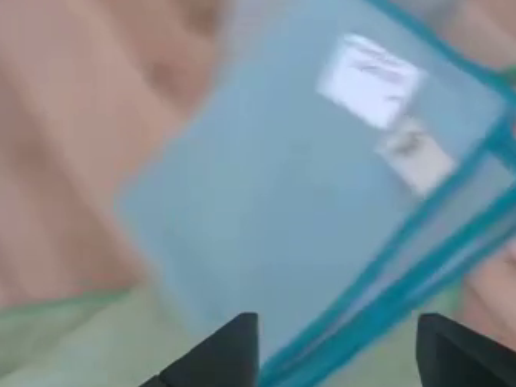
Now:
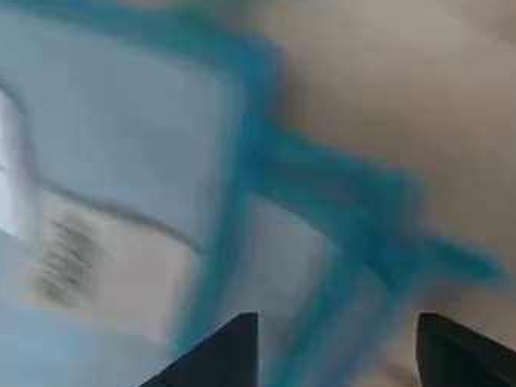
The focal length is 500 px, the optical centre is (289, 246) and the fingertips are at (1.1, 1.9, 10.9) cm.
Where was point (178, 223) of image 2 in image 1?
[454, 151]
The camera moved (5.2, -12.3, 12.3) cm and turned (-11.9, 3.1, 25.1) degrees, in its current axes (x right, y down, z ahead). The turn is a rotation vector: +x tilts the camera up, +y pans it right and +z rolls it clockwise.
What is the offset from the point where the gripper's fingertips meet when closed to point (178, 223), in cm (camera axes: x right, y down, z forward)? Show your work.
In image 1: (454, 151)
Lens distortion: small
Without the rotation = (454, 151) rotated by (11.9, -3.1, -25.1) degrees = (354, -18)
Disparity in y = -18 - 223 = -241 px
Pixels from centre = -18 - 246 = -264 px
Depth = (focal length × move down - pixels from centre × move ahead) / disparity = (500 × (-12.3) - (-264) × 12.3) / (-241) = (-6150 - (-3247.2)) / (-241) = -2902.8 / (-241) = 12.0 cm
Right of the camera = (x - centre x) × depth / focal length = (178 - 289) × 12.0 / 500 = -2.7 cm
Down from the camera = (y - centre y) × depth / focal length = (223 - 246) × 12.0 / 500 = -0.6 cm
Offset = (right, down, depth) - fingertips = (-2.7, -0.6, 12.0) - (1.1, 1.9, 10.9) = (-3.8, -2.5, 1.1) cm
Between the fingers? no
